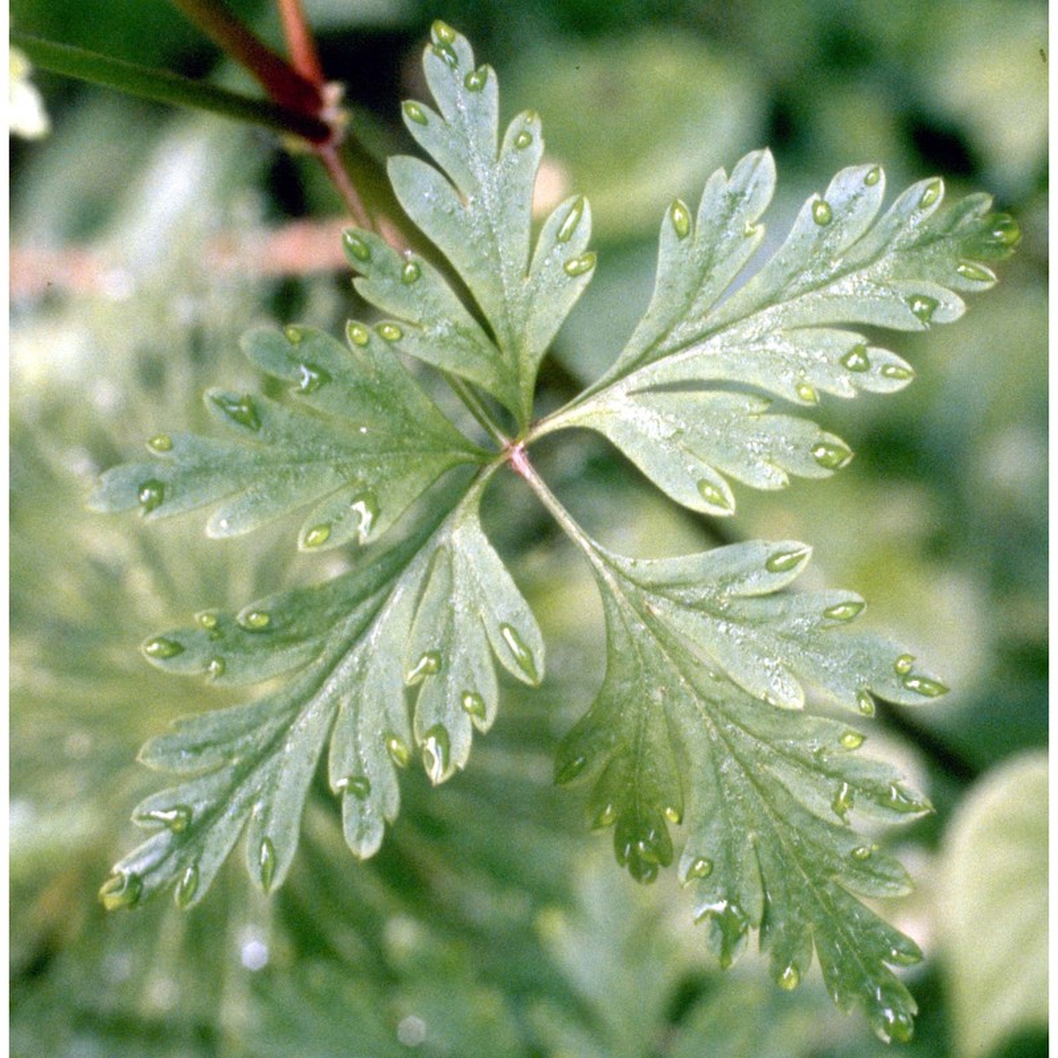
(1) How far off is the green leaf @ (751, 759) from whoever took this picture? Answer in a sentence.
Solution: The z-distance from the camera to the green leaf @ (751, 759) is 113 mm.
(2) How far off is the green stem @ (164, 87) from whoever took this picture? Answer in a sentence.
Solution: The z-distance from the camera to the green stem @ (164, 87) is 114 mm.
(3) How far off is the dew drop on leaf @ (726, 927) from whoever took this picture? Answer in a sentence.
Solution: The z-distance from the camera to the dew drop on leaf @ (726, 927) is 110 mm.
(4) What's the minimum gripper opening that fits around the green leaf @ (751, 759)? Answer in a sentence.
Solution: A grasp on the green leaf @ (751, 759) requires a jaw opening of about 24 mm.
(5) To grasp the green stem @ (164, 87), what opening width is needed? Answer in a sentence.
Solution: A grasp on the green stem @ (164, 87) requires a jaw opening of about 2 mm.
